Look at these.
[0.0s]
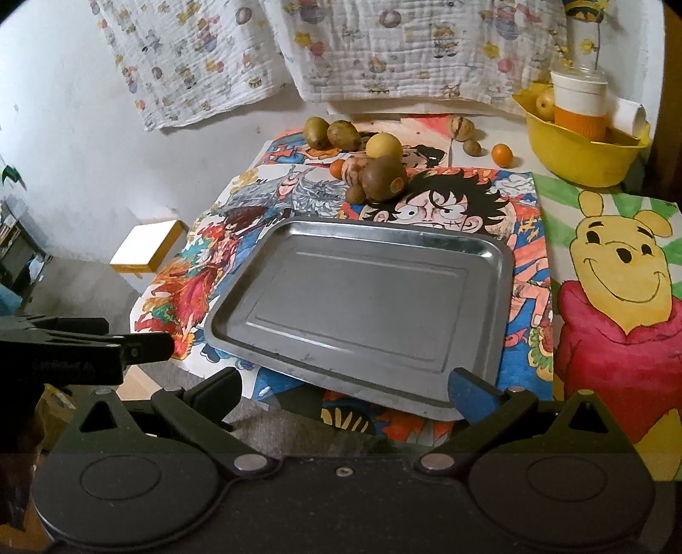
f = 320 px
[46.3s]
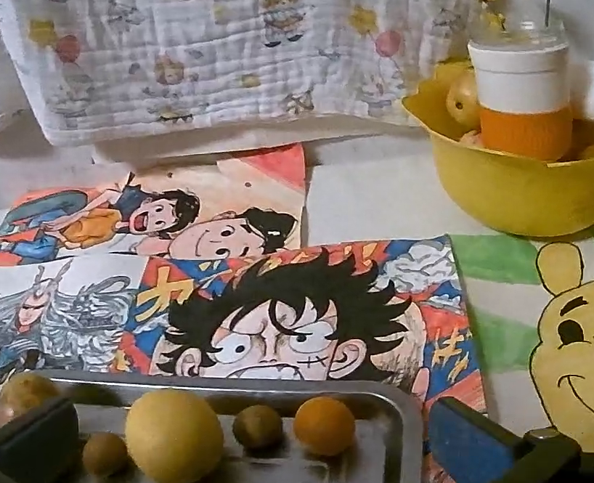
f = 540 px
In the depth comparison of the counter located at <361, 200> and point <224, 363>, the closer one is point <224, 363>.
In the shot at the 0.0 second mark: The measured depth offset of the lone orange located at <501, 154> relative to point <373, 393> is 14 cm.
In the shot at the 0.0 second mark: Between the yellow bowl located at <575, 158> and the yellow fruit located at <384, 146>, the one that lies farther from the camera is the yellow fruit.
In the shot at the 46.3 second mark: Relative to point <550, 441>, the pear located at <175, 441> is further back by 19 cm.
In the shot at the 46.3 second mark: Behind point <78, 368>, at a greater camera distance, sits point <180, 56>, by 10 cm.
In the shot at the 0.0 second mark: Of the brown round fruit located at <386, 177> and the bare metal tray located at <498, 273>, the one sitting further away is the brown round fruit.
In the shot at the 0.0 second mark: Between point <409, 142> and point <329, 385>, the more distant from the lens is point <409, 142>.
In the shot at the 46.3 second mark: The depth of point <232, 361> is 38 cm.
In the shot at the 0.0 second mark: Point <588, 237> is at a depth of 30 cm.
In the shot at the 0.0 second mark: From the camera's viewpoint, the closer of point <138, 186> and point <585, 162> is point <585, 162>.
